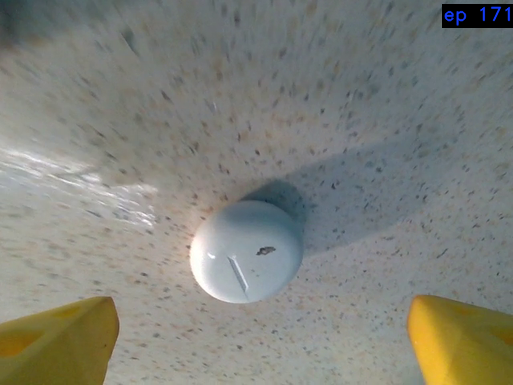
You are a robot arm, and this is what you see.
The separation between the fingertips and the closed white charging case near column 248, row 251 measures 3.5 cm.
